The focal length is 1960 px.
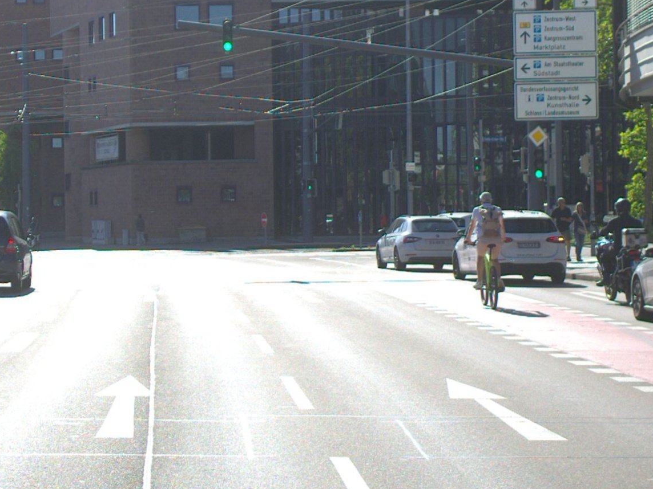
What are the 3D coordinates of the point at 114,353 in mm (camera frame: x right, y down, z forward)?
(-2227, 1139, 20497)

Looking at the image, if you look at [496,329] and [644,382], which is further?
[496,329]

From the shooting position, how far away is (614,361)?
2072cm

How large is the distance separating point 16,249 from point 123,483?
24.4 meters

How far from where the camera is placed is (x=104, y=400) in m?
15.7

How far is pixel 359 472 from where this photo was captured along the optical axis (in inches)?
456

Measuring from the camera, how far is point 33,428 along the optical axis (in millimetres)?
13592

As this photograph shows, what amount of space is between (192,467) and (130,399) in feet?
13.4

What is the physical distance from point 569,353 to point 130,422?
8355 mm

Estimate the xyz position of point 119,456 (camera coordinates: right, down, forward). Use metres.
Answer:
(-1.30, 1.32, 12.22)

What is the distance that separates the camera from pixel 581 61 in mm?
52250

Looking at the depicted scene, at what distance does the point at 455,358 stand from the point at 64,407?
6539 mm

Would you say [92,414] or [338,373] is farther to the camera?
[338,373]

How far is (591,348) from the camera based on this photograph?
73.8ft

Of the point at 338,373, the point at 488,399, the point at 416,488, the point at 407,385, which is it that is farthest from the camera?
the point at 338,373

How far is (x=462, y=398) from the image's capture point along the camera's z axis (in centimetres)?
1647

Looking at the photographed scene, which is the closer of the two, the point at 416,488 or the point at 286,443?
the point at 416,488

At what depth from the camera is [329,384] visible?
56.8ft

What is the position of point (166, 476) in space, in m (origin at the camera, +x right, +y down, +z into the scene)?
(-0.92, 1.33, 11.25)

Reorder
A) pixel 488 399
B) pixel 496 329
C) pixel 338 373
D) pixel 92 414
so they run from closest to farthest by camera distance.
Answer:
1. pixel 92 414
2. pixel 488 399
3. pixel 338 373
4. pixel 496 329

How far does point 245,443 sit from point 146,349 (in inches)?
334

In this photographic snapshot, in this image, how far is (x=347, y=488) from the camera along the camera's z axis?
10.9m

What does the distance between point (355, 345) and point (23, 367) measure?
5.13 meters
